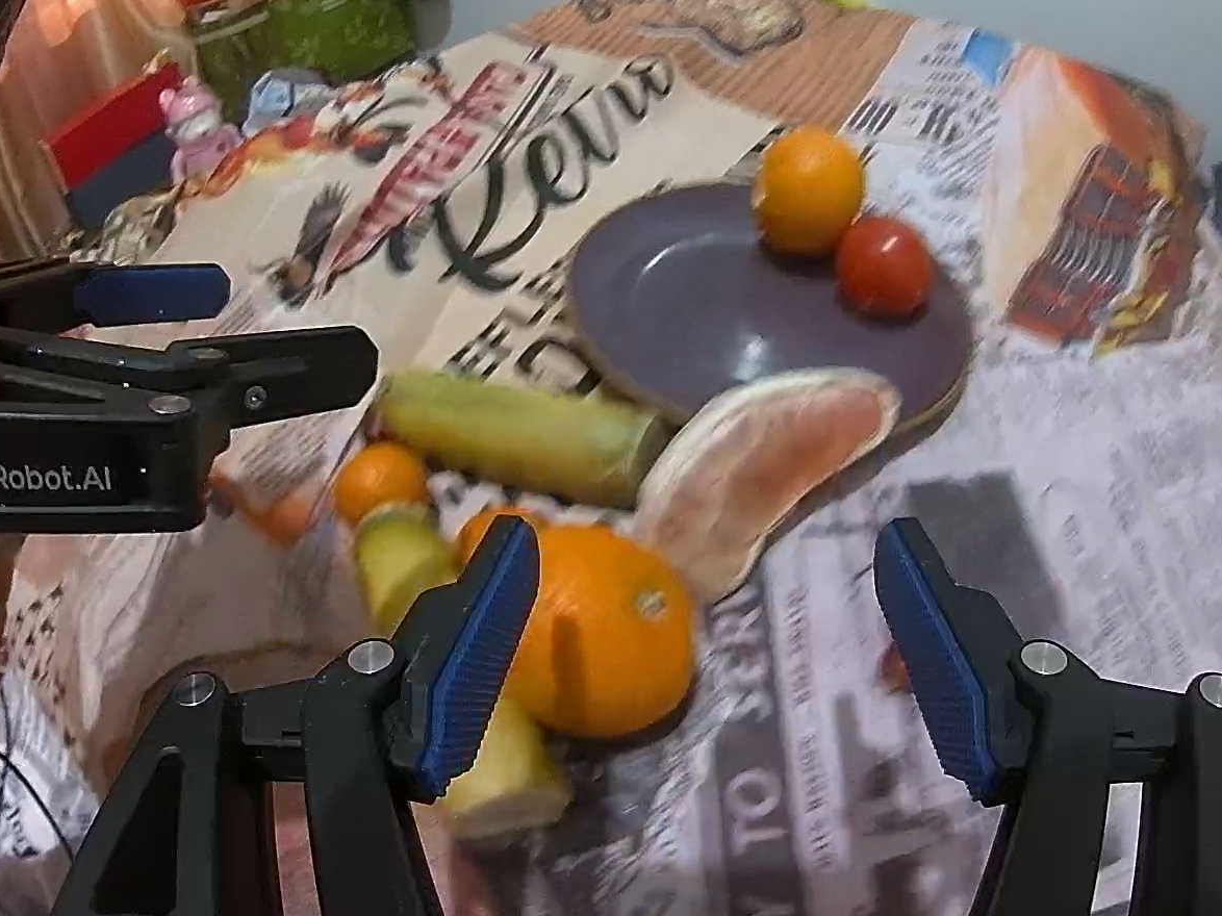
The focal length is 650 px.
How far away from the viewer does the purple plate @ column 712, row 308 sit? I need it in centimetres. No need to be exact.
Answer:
31
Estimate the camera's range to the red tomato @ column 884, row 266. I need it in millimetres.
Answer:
290
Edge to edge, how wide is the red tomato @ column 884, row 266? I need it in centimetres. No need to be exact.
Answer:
5
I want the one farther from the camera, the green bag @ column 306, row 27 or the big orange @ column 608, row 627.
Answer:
green bag
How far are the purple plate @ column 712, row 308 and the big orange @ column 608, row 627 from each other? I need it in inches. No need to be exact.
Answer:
7
